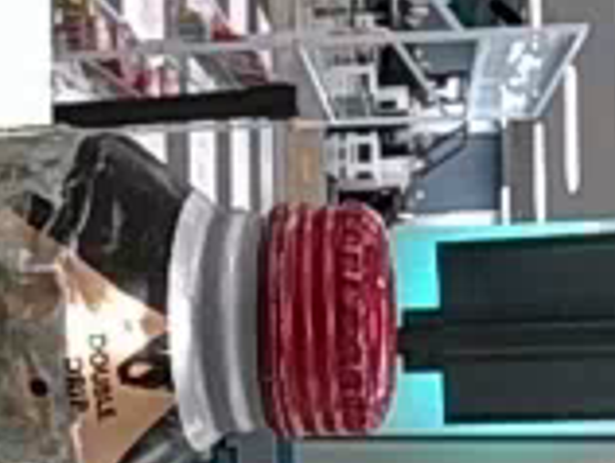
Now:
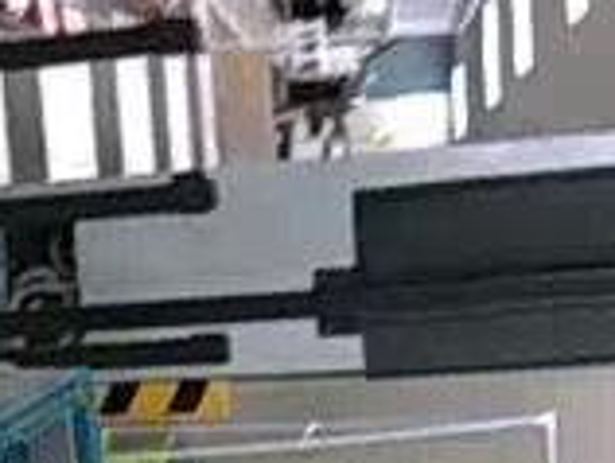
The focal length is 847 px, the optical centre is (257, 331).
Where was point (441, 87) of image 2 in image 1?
[488, 206]
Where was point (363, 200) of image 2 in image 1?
[449, 250]
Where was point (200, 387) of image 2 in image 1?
hidden
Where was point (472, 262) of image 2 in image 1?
[555, 307]
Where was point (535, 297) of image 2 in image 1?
out of view
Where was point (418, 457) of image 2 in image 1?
out of view
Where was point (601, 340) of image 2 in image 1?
out of view
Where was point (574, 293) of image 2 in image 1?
out of view
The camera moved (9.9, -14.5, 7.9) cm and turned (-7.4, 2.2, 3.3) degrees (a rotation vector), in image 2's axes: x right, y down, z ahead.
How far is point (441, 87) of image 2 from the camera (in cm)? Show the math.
Match in image 1: (488, 206)
Lens distortion: small
With the camera's turn undone = (488, 206) rotated by (7.4, -2.2, -3.3) degrees = (449, 81)
Shift in x = 449 − 441 = 8 px, too small to triangulate
Depth ≈ 921.1 cm
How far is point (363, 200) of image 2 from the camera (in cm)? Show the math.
Match in image 1: (449, 250)
Lens distortion: small
With the camera's turn undone = (449, 250) rotated by (7.4, -2.2, -3.3) degrees = (411, 128)
Shift in y = 128 − 200 = -72 px
Pixels from centre = 128 − 331 = -203 px
Depth = (focal length × move down − pixels from centre × move ahead) / shift = (847 × (-14.5) − (-203) × 7.9) / (-72) = (-12281.5 − (-1603.7)) / (-72) = -10677.8 / (-72) = 148.3 cm
